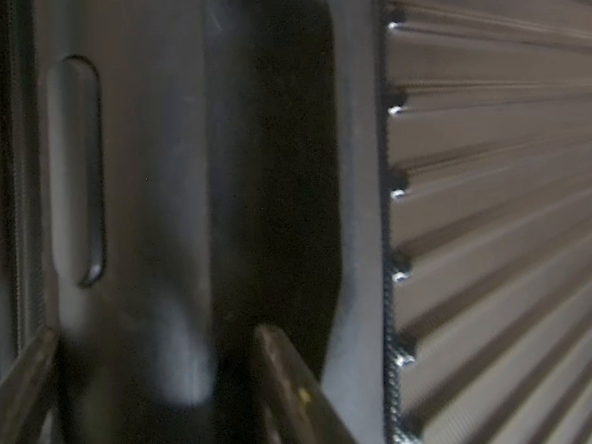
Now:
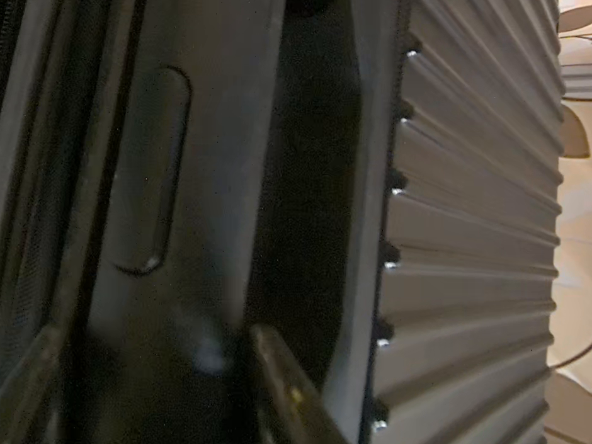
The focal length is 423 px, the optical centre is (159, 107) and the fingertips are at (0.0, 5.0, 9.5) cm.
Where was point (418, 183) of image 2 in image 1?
[426, 92]
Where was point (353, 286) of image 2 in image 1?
[350, 230]
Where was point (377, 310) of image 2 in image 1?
[388, 246]
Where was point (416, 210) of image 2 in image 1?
[428, 120]
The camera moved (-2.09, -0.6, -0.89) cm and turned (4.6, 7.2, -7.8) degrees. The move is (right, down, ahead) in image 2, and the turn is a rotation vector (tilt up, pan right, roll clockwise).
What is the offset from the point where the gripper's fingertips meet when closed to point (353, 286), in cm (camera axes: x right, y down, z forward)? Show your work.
Same point in image 1: (350, 230)
Lens distortion: small
With the camera's turn undone = (350, 230) rotated by (-4.6, -7.2, 7.8) degrees = (274, 282)
Shift in x = 274 − 353 = -79 px
Pixels from centre = 274 − 159 = 115 px
Depth = (focal length × move right − pixels from centre × move ahead) / shift = (423 × (-2.09) − 115 × (-0.89)) / (-79) = (-884.07 − (-102.35)) / (-79) = -781.72 / (-79) = 9.9 cm
Right of the camera ≈ 4.6 cm
Down from the camera ≈ 3.9 cm
From the fingertips = (right, down, depth) − fingertips = (4.6, 3.9, 9.9) − (0.0, 5.0, 9.5) = (4.6, -1.1, 0.4) cm
Between the fingers? maybe
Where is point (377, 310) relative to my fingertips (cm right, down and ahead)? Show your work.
Same point in image 1: (388, 246)
Lens distortion: small
With the camera's turn undone = (388, 246) rotated by (-4.6, -7.2, 7.8) degrees = (307, 302)
Shift in x = 307 − 377 = -70 px
Pixels from centre = 307 − 159 = 148 px
Depth = (focal length × move right − pixels from centre × move ahead) / shift = (423 × (-2.09) − 148 × (-0.89)) / (-70) = (-884.07 − (-131.72)) / (-70) = -752.35 / (-70) = 10.7 cm
Right of the camera ≈ 5.5 cm
Down from the camera ≈ 4.8 cm
From the fingertips = (right, down, depth) − fingertips = (5.5, 4.8, 10.7) − (0.0, 5.0, 9.5) = (5.5, -0.2, 1.2) cm
Between the fingers? no
